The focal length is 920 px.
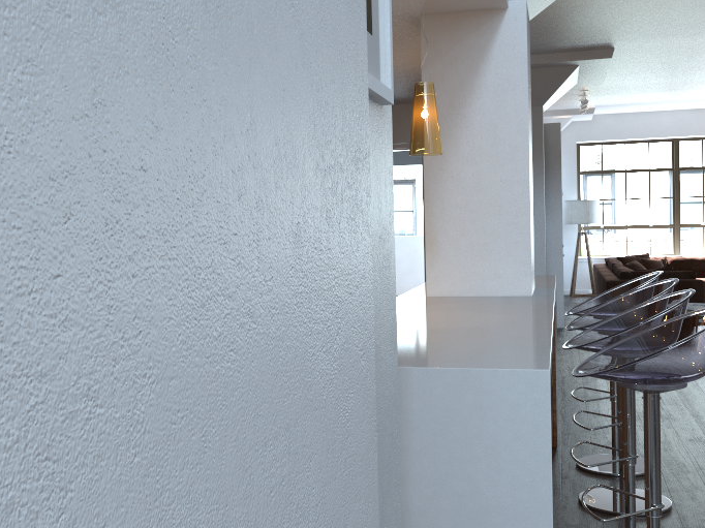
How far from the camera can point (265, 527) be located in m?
0.50

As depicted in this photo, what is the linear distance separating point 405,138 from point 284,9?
29.2 feet

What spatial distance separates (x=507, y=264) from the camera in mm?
5334

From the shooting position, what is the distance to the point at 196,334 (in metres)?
0.41

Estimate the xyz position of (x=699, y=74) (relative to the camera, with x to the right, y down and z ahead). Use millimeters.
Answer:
(4203, -2303, 11469)

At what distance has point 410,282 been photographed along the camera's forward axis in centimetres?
1629

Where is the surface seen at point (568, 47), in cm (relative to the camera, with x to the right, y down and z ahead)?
(213, -215, 924)

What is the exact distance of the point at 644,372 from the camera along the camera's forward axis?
9.18ft

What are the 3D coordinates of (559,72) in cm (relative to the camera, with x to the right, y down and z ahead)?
(220, -204, 994)

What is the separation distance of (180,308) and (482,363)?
2.53 m

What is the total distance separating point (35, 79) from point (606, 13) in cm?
810

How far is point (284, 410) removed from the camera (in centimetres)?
54

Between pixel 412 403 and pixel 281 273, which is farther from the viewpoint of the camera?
pixel 412 403

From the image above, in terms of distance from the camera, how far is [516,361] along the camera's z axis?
290cm

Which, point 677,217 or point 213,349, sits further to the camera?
point 677,217

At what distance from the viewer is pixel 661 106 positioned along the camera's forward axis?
14.7m

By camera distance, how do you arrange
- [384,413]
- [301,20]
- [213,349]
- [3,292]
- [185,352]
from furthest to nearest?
[384,413] → [301,20] → [213,349] → [185,352] → [3,292]

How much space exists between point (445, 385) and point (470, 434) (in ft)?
0.53

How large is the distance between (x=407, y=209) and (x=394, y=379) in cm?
3110

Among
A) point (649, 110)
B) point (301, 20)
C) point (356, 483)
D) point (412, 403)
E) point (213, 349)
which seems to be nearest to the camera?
point (213, 349)

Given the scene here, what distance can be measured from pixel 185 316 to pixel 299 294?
182mm

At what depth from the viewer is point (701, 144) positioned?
611 inches

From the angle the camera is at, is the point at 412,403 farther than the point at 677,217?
No
